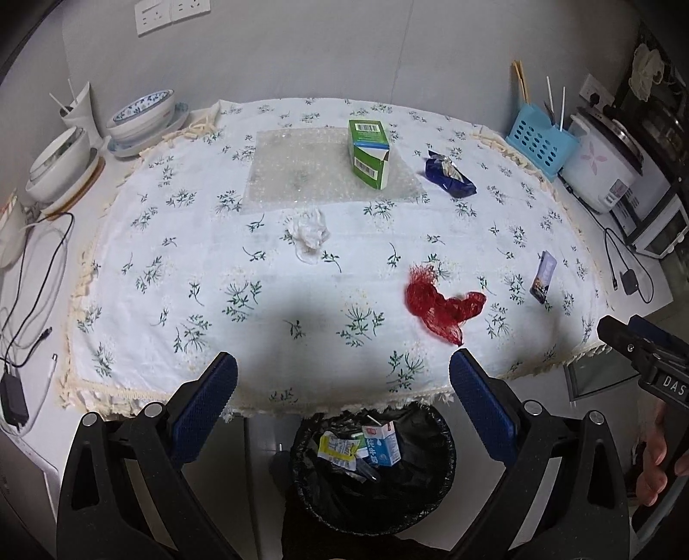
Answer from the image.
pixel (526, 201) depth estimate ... 384 mm
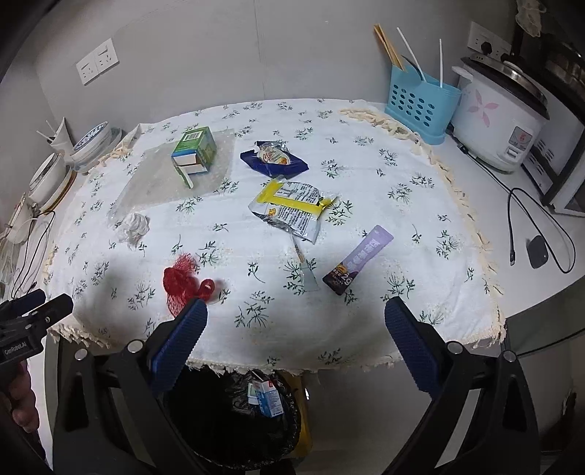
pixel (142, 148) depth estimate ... 427 mm
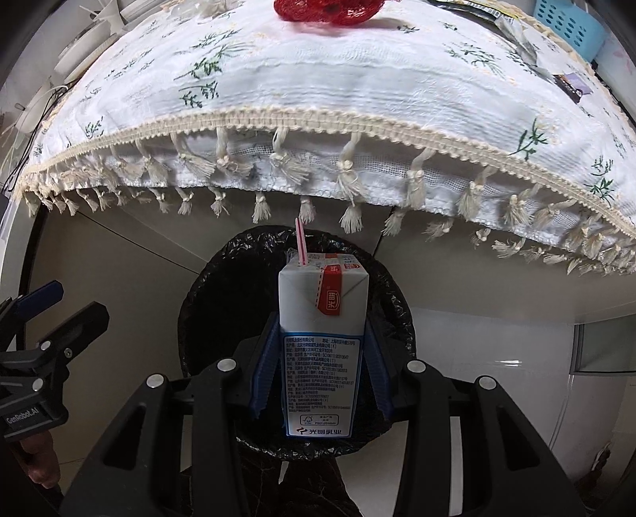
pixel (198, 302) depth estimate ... 273 mm
